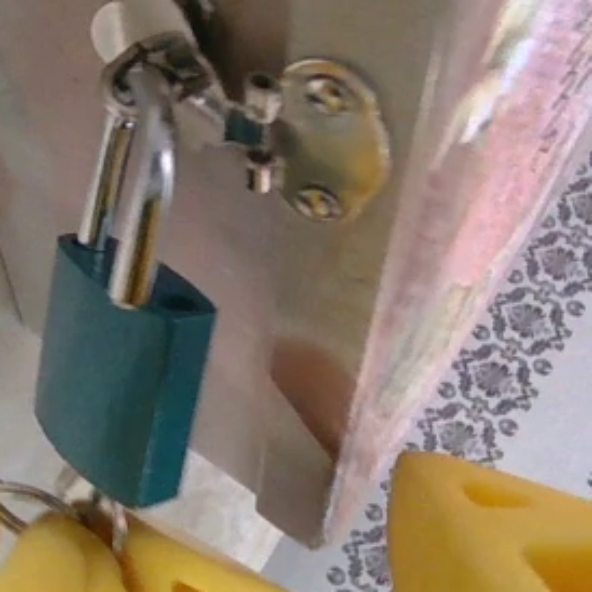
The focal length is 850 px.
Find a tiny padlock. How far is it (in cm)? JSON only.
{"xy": [128, 325], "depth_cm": 9.1}
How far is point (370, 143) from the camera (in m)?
0.080
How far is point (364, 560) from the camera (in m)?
0.690
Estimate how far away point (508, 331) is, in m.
0.735
